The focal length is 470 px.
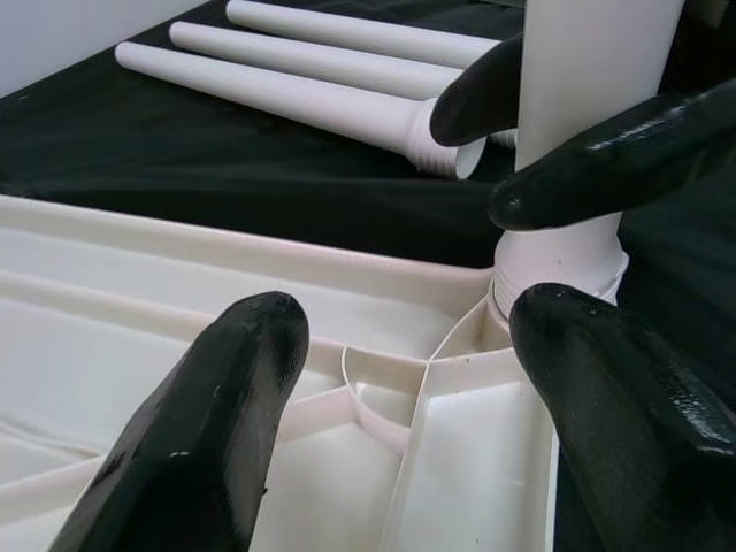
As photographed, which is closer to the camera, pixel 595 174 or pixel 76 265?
pixel 595 174

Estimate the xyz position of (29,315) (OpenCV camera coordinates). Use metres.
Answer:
(-0.176, 0.022, 0.236)

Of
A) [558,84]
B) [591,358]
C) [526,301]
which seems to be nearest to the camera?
[591,358]

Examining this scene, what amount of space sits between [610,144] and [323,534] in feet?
0.487

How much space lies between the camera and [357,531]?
158 mm

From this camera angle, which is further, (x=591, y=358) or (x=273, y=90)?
(x=273, y=90)

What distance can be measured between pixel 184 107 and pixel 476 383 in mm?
312

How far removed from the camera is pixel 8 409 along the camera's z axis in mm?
206

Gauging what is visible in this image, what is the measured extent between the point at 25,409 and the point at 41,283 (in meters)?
0.067

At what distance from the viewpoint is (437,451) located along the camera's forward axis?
17.2 cm

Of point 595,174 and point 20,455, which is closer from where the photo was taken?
point 595,174

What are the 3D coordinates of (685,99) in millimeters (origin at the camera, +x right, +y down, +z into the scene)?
(73, -40, 109)

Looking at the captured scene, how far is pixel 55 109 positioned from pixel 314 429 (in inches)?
14.77

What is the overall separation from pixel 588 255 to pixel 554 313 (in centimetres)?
8.3

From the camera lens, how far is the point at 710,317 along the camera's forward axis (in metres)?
0.200

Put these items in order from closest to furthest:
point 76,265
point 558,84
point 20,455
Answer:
1. point 558,84
2. point 20,455
3. point 76,265

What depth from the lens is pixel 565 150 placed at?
0.385 feet

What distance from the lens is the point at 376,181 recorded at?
27.9 centimetres

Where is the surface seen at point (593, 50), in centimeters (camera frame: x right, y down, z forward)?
(5.4, -5.5, 11.5)

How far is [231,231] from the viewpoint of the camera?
10.62 inches

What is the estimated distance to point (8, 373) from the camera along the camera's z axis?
0.719 feet

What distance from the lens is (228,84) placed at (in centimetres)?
34.9

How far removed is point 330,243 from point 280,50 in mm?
205
